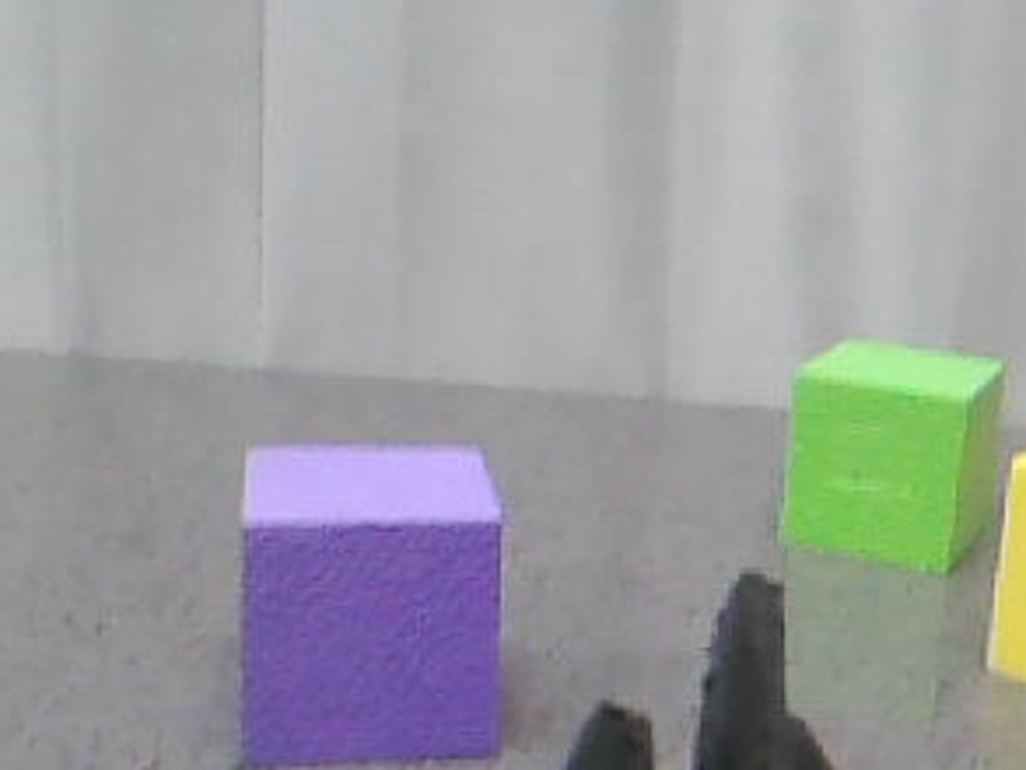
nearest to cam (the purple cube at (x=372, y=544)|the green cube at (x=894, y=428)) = purple cube
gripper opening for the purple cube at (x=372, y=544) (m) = 0.058
